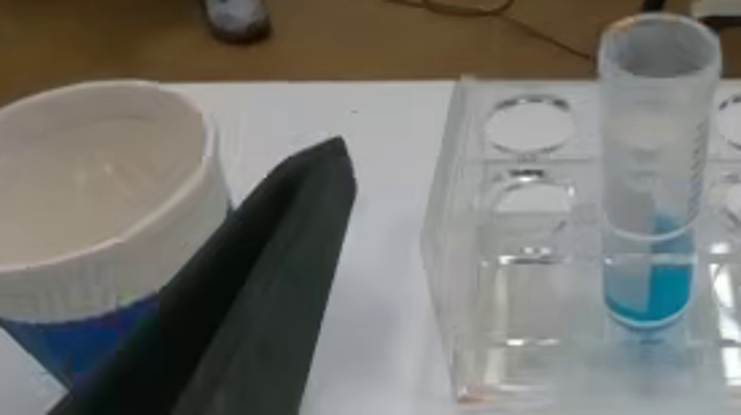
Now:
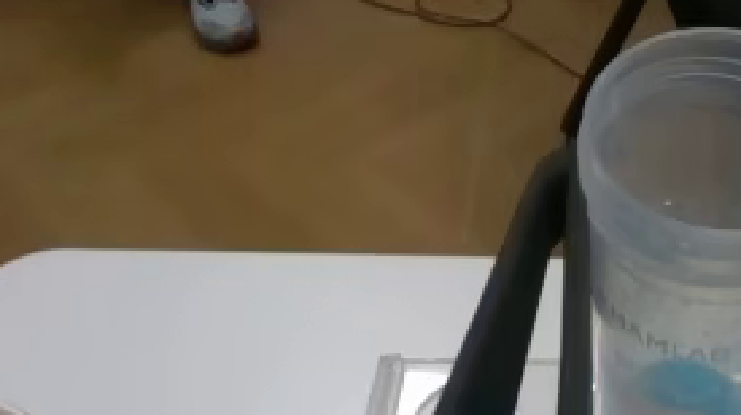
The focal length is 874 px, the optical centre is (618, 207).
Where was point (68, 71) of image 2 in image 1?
[88, 64]
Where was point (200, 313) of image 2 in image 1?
[282, 123]
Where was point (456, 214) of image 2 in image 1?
hidden
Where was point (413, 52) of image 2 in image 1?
[421, 40]
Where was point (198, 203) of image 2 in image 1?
hidden
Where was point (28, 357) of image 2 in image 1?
hidden
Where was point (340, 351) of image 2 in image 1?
[406, 144]
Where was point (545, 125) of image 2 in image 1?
hidden
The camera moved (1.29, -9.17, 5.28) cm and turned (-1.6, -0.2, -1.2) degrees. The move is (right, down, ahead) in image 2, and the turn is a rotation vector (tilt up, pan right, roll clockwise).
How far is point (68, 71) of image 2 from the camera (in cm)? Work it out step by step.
Match in image 1: (88, 64)
Lens distortion: small
Without the rotation = (88, 64) rotated by (1.6, 0.2, 1.2) degrees = (93, 28)
Shift in y = 28 - 71 = -43 px
Pixels from centre = 28 - 207 = -179 px
Depth = (focal length × move down - pixels from centre × move ahead) / shift = (874 × (-9.17) - (-179) × 5.28) / (-43) = (-8014.58 - (-945.12)) / (-43) = -7069.46 / (-43) = 164.4 cm
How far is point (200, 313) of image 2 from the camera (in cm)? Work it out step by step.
Match in image 1: (282, 123)
Lens distortion: small
Without the rotation = (282, 123) rotated by (1.6, 0.2, 1.2) degrees = (287, 91)
Shift in y = 91 - 313 = -222 px
Pixels from centre = 91 - 207 = -116 px
Depth = (focal length × move down - pixels from centre × move ahead) / shift = (874 × (-9.17) - (-116) × 5.28) / (-222) = (-8014.58 - (-612.48)) / (-222) = -7402.1 / (-222) = 33.3 cm
